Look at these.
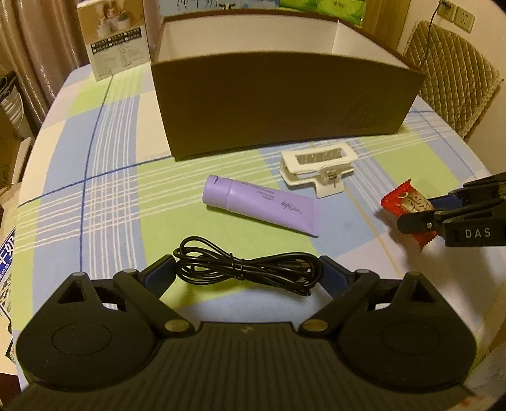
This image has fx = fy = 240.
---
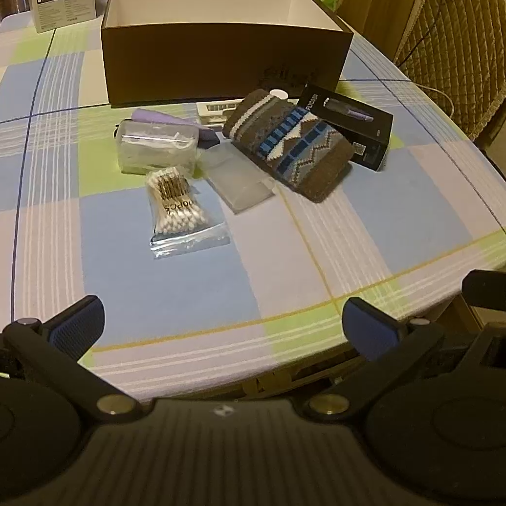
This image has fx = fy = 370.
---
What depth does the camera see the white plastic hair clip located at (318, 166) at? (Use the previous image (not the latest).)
Roughly 23 centimetres.
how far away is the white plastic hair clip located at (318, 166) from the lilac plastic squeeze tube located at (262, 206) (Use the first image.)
Roughly 7 centimetres.
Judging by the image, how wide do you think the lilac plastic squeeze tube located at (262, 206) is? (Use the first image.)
Roughly 3 centimetres.
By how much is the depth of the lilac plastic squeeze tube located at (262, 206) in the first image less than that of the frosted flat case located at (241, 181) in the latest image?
18 centimetres.
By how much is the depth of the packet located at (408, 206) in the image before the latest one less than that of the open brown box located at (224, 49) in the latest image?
25 centimetres.
